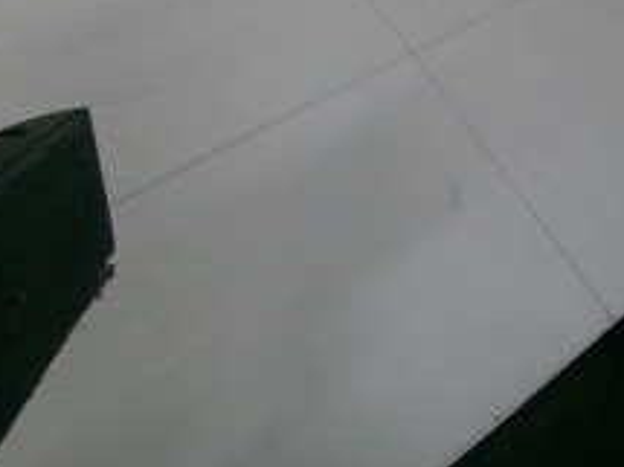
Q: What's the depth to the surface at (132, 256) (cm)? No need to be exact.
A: 17 centimetres
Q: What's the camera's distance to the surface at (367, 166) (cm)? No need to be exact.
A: 19 centimetres
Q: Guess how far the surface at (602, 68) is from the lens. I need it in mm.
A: 217 millimetres
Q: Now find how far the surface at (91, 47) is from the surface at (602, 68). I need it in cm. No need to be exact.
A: 17 centimetres
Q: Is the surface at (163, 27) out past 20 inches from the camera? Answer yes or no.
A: No
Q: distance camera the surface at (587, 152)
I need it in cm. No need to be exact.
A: 21 centimetres
